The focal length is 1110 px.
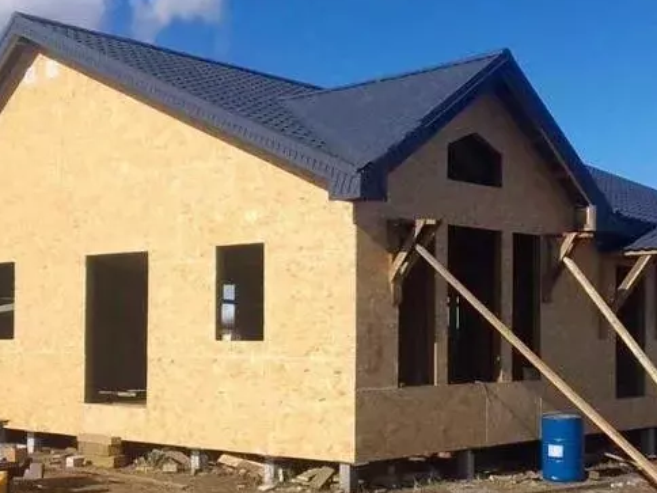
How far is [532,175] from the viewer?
49.6 ft

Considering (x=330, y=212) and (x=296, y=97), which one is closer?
(x=330, y=212)

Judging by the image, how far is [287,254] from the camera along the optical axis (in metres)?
13.0

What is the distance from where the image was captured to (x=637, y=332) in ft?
57.2

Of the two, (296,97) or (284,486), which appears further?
(296,97)

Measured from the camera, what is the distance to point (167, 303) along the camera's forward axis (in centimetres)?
1449

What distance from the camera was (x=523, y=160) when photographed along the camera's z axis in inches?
589

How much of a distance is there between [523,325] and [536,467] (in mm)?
1970

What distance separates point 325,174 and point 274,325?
6.74 ft

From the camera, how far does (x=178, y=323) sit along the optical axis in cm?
1432

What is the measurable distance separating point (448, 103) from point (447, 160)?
0.97 metres

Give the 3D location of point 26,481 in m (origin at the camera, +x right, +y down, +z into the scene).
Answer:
(-3.64, 2.84, 13.65)

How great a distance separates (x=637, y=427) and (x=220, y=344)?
6975mm

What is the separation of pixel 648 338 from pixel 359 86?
20.3ft

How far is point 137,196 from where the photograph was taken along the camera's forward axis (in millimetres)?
15016

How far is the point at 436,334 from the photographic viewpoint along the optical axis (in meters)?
13.5

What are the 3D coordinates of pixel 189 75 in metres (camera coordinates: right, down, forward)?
(-1.85, -2.28, 15.21)

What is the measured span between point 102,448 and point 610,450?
746 centimetres

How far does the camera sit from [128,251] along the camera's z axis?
15070 mm

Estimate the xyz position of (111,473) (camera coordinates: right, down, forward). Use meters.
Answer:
(-2.77, 2.92, 14.44)
